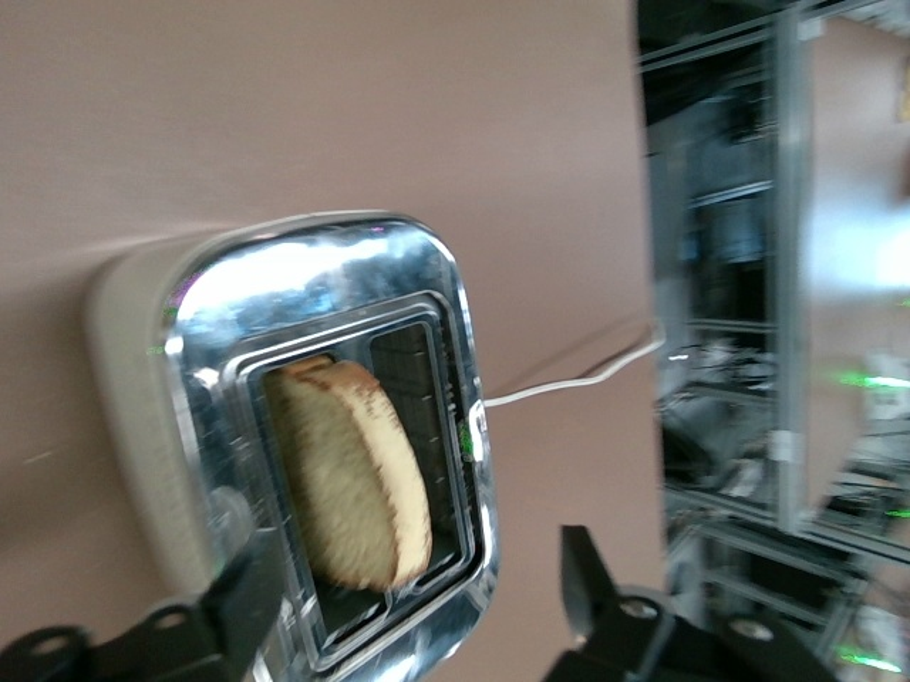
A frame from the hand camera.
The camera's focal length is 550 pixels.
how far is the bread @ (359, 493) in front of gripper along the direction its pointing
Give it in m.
approx. 0.059 m

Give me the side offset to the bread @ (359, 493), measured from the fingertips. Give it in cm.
2.9 cm to the left

